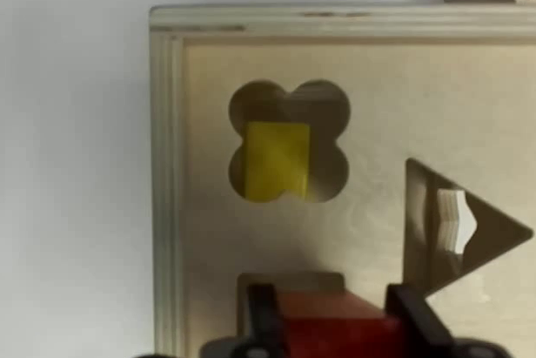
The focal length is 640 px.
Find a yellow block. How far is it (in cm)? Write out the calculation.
Pixel: (278, 141)
Endpoints: (276, 198), (277, 123)
Apparent size = √((277 − 276)² + (198 − 123)²) = 75 px
Real size ≈ 2.3 cm
Depth = focal length × real size ÷ apparent size = 640 × 2.3 ÷ 75 = 19.6 cm
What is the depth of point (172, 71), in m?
0.19
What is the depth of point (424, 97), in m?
0.20
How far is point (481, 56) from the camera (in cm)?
19.3
